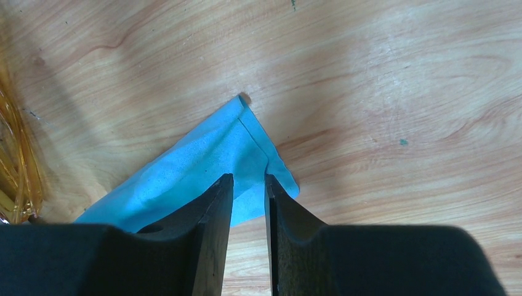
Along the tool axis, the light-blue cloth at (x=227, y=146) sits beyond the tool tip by 0.014 m.
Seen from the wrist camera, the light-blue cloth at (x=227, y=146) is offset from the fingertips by 0.012 m left.
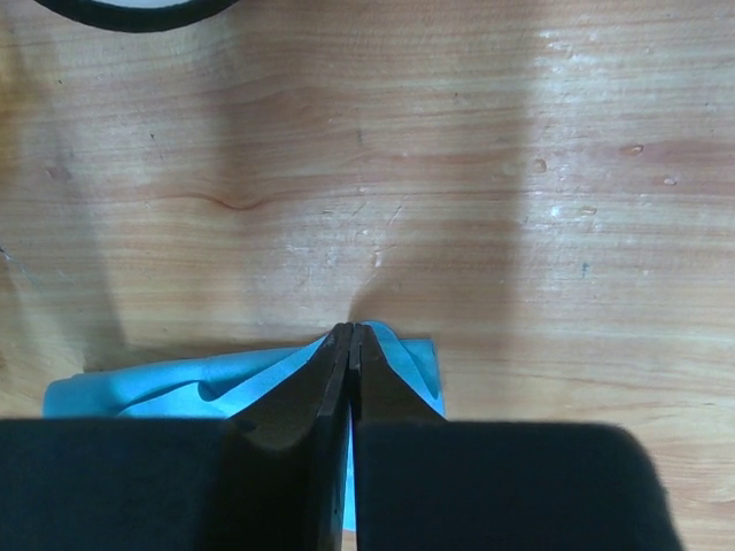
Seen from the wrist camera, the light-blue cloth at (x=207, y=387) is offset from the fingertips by 0.050 m left.
